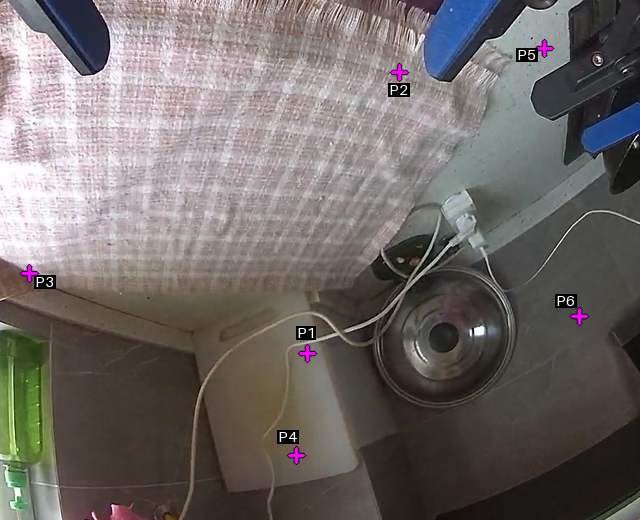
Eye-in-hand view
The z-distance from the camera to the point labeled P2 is 35.3 centimetres.
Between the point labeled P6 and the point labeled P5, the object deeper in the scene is the point labeled P6.
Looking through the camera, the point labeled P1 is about 65.3 centimetres away.
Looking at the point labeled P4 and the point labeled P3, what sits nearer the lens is the point labeled P3.
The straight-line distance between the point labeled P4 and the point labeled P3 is 51.9 centimetres.
